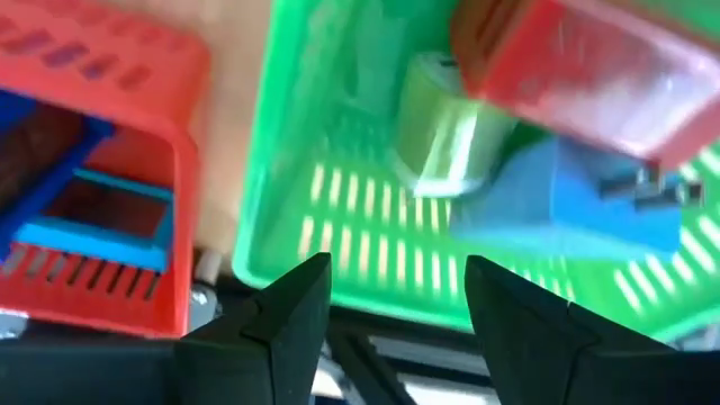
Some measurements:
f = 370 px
<question>From the gripper, is the red block located at (585, 68) toward the left or right edge of the image?</question>
<answer>Right.</answer>
<question>If the red block located at (585, 68) were slid to the blue block located at (574, 208), which way would it move in the image, down or up?</question>
<answer>Down.</answer>
<question>Where the red block located at (585, 68) is the reference, is the pale cylinder located at (443, 124) right or left of it in the photo?</question>
<answer>Left.</answer>
<question>Find the pale cylinder located at (443, 124) in the image. Is the blue block located at (574, 208) to the right or left of it?</question>
<answer>Right.</answer>
<question>If the robot picked up the pale cylinder located at (443, 124) and carried it over to the blue block located at (574, 208), would it move up or down in the image?</question>
<answer>Down.</answer>
